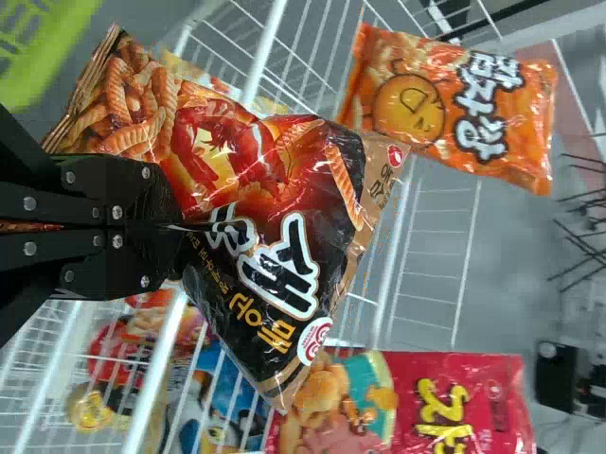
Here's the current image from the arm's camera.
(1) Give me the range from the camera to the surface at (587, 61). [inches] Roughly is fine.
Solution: 162 in
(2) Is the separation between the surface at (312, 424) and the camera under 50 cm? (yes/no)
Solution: yes
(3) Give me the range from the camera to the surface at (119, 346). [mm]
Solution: 526 mm
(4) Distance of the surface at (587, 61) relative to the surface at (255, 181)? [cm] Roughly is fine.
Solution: 535 cm
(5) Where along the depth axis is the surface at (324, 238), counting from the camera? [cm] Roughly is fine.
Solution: 18 cm
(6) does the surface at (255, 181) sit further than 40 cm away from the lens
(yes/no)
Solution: no
